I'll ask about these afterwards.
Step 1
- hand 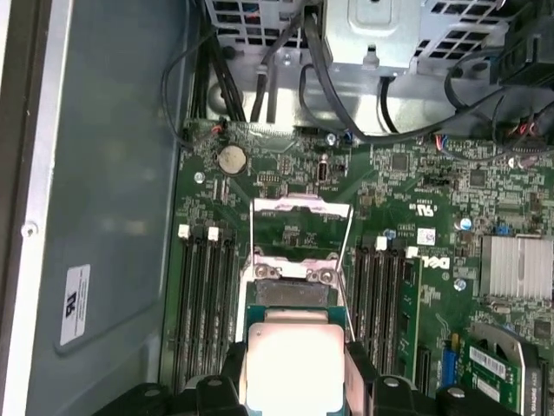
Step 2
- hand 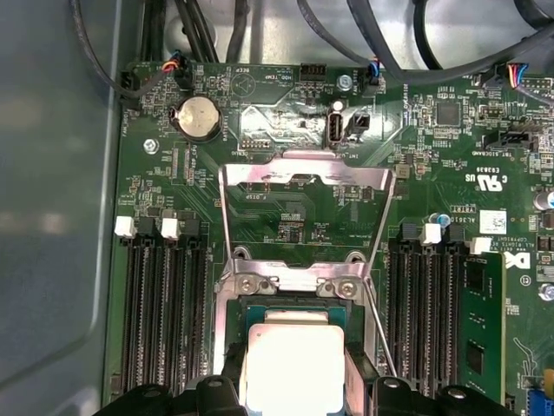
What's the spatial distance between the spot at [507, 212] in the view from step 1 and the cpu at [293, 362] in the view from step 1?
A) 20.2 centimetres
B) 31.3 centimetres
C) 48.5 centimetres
A
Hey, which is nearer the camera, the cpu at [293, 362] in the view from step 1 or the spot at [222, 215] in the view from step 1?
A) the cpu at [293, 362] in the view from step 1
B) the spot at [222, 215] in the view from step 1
A
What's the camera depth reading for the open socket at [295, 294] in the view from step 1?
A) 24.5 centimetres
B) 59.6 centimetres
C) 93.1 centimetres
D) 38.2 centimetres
A
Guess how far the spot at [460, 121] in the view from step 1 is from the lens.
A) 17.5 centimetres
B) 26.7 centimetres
B
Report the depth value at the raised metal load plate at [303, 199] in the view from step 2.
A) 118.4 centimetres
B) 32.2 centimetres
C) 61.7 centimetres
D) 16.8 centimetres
D
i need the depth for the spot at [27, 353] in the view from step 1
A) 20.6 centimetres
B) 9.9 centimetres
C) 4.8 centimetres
B
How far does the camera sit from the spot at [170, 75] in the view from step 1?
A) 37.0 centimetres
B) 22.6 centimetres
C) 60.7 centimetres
B
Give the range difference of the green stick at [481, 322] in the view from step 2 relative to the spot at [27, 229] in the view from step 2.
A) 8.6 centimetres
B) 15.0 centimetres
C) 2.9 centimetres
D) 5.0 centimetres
C
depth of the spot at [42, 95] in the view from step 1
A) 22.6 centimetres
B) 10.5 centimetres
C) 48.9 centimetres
B
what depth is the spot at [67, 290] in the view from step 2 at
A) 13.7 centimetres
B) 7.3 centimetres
A
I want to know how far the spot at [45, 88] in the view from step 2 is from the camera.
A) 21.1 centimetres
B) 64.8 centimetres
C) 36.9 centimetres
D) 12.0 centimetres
D
